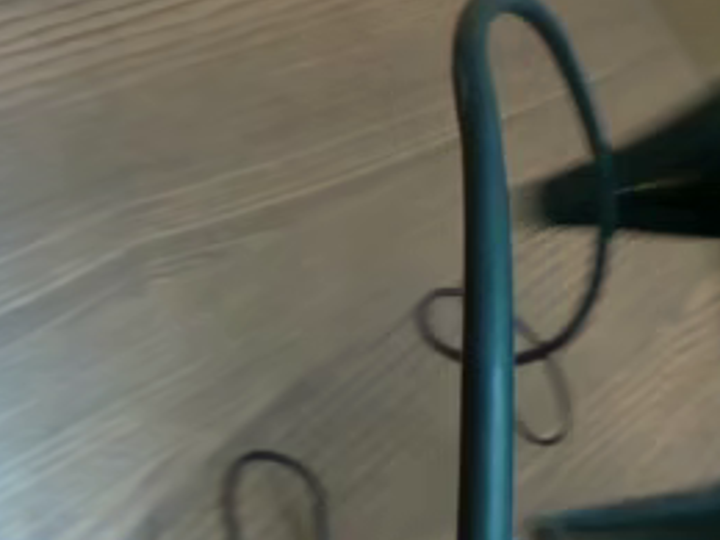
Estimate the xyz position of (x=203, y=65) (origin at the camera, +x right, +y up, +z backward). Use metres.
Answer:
(-0.091, 0.122, -0.560)

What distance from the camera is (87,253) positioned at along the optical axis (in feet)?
1.551

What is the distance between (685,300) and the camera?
0.738 m

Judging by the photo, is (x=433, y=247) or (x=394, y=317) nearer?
(x=394, y=317)

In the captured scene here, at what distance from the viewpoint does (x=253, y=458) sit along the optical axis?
18.72 inches

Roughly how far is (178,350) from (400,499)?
5.88 inches

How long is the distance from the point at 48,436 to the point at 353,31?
1.154 feet

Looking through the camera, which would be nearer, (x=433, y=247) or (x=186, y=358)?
(x=186, y=358)

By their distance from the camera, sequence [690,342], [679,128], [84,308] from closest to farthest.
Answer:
[679,128] < [84,308] < [690,342]

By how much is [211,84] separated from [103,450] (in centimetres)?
23.0

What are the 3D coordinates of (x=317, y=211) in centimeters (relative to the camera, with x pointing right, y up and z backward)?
(-2.4, 3.5, -56.1)

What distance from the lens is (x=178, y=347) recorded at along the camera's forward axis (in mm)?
478

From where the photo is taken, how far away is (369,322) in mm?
550

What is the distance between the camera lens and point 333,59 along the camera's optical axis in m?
0.622

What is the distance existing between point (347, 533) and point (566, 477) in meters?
0.175

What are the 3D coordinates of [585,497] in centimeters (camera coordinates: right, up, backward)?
(15.2, -15.3, -58.7)

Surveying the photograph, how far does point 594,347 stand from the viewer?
64.9 cm

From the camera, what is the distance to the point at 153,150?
0.517m

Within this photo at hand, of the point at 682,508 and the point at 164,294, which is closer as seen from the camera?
the point at 682,508

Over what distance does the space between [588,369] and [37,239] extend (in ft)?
1.234

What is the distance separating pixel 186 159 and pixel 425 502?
0.239 m

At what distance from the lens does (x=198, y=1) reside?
0.577 m

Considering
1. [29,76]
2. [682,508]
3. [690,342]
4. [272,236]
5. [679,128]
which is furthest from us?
[690,342]
